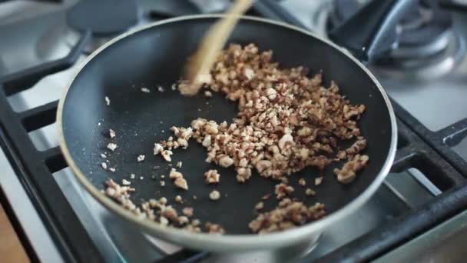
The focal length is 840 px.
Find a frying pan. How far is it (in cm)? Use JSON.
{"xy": [172, 109], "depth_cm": 70.5}
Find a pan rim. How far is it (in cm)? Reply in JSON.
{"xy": [243, 238], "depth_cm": 53.4}
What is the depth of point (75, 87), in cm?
65.0
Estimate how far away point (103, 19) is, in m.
0.787
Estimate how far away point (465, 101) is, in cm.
74.1
